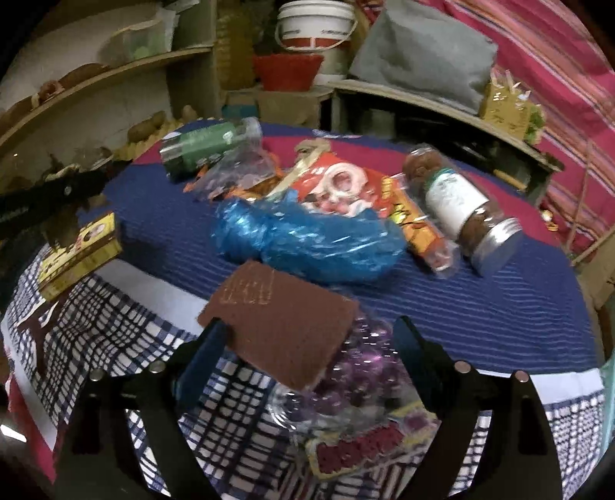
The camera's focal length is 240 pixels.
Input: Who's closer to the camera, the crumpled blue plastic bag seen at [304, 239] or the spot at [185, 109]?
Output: crumpled blue plastic bag seen at [304, 239]
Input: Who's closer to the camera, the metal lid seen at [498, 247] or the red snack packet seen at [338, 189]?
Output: metal lid
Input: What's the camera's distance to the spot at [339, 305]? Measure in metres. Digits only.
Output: 0.120
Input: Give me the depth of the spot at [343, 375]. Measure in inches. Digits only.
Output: 4.3
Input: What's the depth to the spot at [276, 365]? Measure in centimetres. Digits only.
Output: 9.9
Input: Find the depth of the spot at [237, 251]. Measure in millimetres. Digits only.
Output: 158
